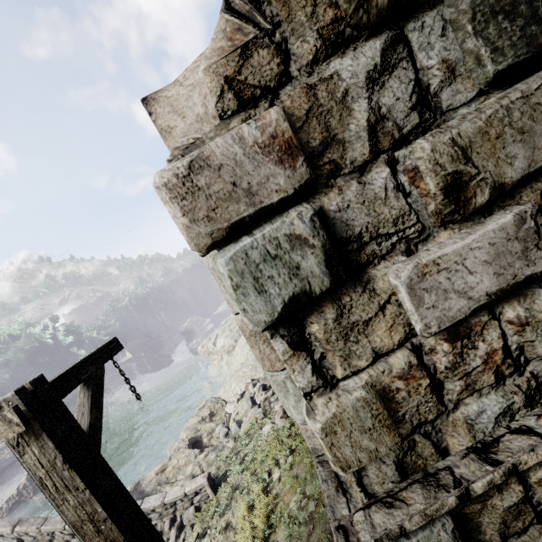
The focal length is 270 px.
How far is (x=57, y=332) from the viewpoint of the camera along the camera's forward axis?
1326 inches

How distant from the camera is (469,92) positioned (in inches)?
66.7

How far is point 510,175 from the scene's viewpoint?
67.4 inches

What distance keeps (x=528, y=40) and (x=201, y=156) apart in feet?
6.75

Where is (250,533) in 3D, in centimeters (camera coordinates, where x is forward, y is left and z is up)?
(570, 44, -553)

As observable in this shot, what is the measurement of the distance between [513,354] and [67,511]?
140 inches

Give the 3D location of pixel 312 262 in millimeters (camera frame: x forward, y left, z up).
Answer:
(1690, -261, 55)

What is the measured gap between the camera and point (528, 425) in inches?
75.9

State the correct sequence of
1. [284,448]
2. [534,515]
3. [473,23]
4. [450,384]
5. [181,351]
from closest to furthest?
1. [473,23]
2. [450,384]
3. [534,515]
4. [284,448]
5. [181,351]

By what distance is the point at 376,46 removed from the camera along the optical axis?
1632 millimetres

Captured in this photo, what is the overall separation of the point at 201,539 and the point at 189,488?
125 centimetres

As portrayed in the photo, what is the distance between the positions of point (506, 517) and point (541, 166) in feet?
8.55

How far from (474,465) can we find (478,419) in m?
0.30

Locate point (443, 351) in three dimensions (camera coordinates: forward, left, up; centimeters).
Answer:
(190, -121, -56)

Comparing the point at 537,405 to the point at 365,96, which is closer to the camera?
the point at 365,96

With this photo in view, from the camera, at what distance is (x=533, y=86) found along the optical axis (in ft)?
5.47

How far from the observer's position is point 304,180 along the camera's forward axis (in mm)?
1662

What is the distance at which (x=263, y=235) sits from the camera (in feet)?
5.43

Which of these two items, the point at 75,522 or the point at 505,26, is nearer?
the point at 505,26

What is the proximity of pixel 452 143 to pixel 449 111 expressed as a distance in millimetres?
222

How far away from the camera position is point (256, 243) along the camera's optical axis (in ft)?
5.40

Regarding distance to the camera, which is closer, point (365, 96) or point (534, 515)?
point (365, 96)

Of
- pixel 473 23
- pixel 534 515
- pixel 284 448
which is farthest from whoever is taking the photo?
pixel 284 448
